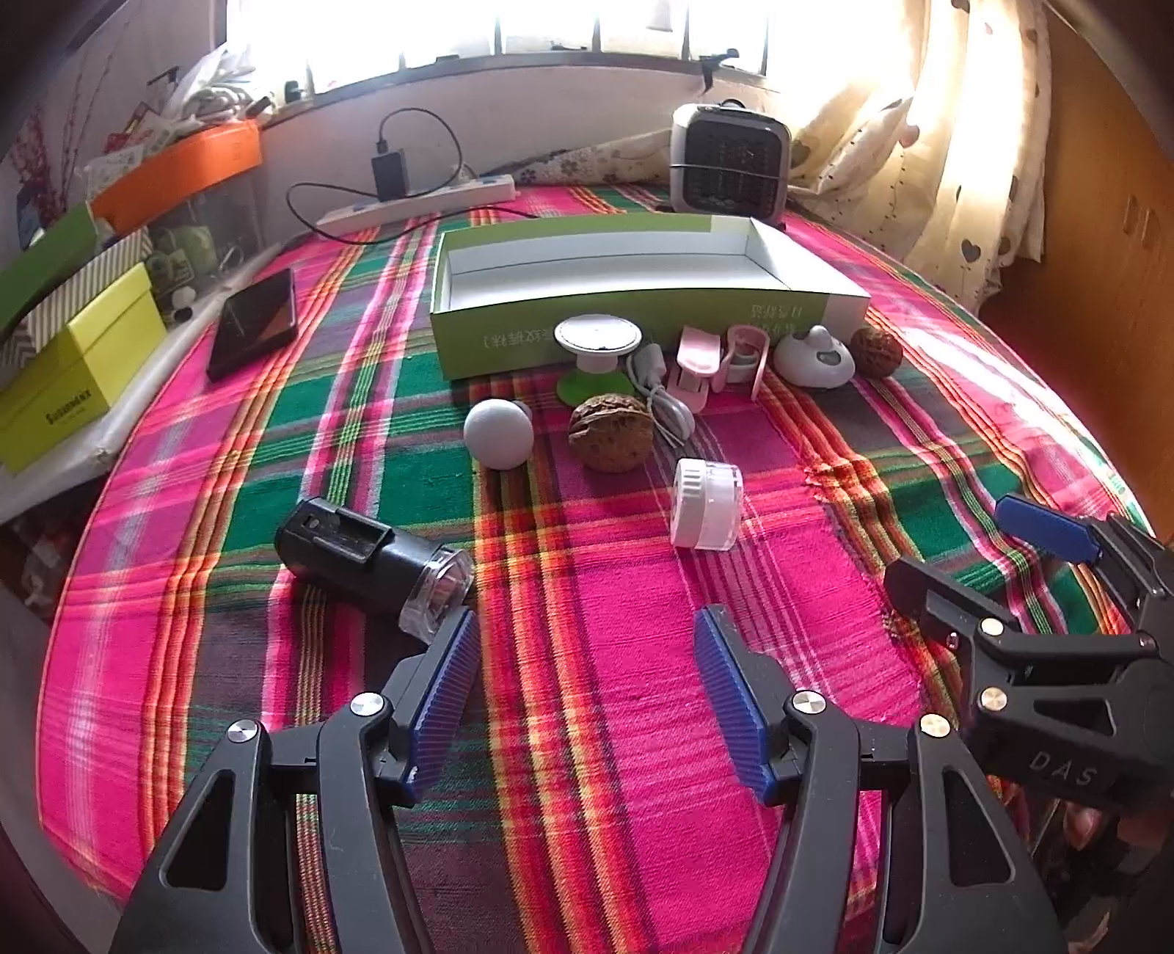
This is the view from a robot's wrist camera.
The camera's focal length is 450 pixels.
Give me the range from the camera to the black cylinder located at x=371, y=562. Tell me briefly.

Estimated at 11.5 centimetres.

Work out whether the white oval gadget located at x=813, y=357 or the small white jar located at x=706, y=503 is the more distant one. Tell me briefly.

The more distant is the white oval gadget.

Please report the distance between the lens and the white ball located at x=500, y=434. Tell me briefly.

Maybe 15.1 centimetres.

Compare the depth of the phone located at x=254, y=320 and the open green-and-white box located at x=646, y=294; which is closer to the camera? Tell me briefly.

That would be the open green-and-white box.

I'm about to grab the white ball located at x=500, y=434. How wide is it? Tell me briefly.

2.5 centimetres, roughly.

